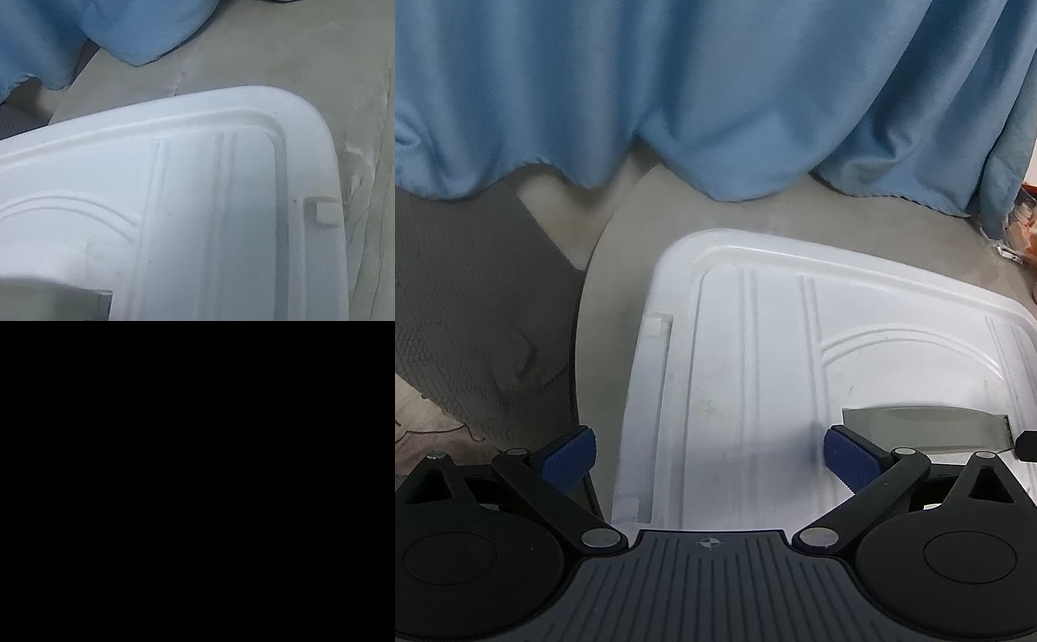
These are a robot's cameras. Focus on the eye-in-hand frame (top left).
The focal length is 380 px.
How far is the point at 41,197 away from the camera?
19.3 centimetres

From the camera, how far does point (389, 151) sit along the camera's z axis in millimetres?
341

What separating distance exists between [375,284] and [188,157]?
0.20m

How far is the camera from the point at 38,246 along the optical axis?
0.17 m

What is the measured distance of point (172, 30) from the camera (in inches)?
21.68

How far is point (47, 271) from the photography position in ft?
0.54

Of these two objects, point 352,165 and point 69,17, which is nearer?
point 352,165

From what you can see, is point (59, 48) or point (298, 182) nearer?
point (298, 182)

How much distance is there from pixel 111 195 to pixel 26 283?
6.1 centimetres

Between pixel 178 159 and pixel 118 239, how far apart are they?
47mm

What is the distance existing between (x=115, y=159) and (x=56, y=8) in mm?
588

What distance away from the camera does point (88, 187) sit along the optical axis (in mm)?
186

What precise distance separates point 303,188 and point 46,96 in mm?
875

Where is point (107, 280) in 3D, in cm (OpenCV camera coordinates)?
(-4.0, 5.1, 15.7)

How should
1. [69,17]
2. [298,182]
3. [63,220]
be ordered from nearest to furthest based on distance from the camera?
[298,182] < [63,220] < [69,17]

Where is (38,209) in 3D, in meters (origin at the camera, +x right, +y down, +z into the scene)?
(-0.083, 0.023, 0.188)

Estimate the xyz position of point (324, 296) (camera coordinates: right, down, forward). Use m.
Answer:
(0.044, 0.047, 0.122)

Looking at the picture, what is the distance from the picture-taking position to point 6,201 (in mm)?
205

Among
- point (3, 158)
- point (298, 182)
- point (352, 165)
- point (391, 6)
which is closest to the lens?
point (298, 182)

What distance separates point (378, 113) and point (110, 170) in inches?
11.85

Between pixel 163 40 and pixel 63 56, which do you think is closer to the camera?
pixel 163 40

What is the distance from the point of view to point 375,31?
45.7 cm

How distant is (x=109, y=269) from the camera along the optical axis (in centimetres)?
16.0
